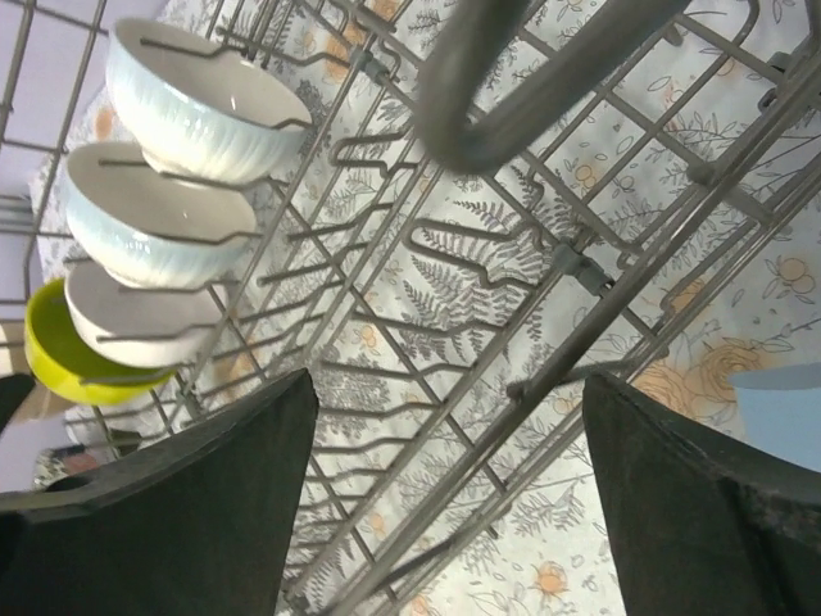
**Please identify whether the yellow-green bowl seen at x=76, y=372 or the cream round bowl seen at x=159, y=227 is closer to the gripper's fingertips. Return JSON.**
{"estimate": "cream round bowl"}

**The white bowl seen at x=202, y=105 stays where it is. Does the yellow-green bowl seen at x=76, y=372 need to be moved left or right to reach it? Return JSON.**
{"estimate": "right"}

**To reach the white bowl seen at x=202, y=105, which vertical direction in the picture must the cream round bowl seen at x=159, y=227 travel? Return JSON.**
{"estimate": "up"}

